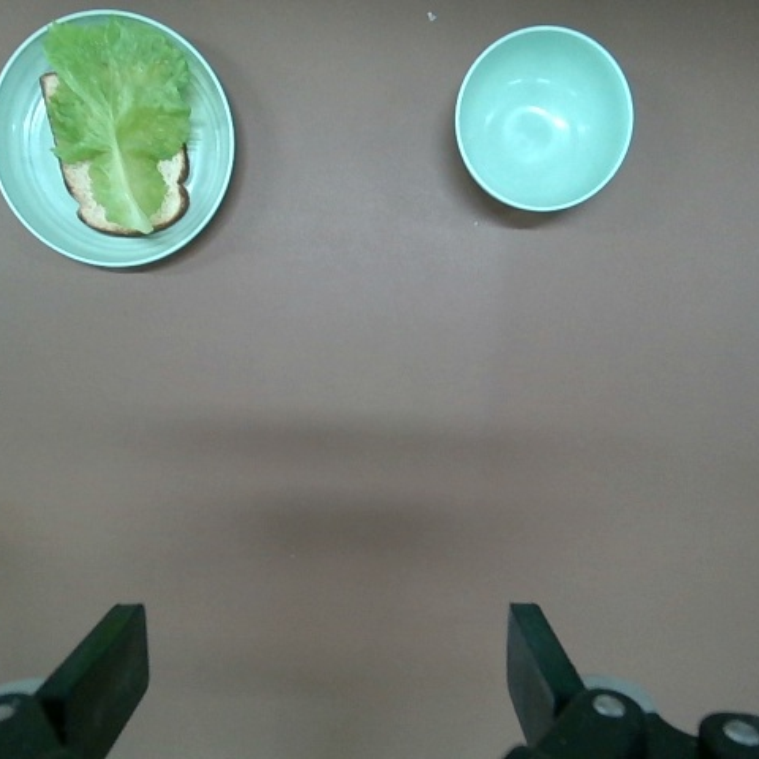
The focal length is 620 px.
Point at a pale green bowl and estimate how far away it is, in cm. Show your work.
Location: (543, 119)
Endpoints: (456, 118), (633, 118)
Apparent span = 633 - 456 = 177 px
Actual span ≈ 13.4 cm
Distance from the camera = focal length · actual span / apparent span = 620 · 13.4 / 177 = 46.9 cm
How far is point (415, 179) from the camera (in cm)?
51.6
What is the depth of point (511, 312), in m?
0.528
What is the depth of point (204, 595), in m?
0.563
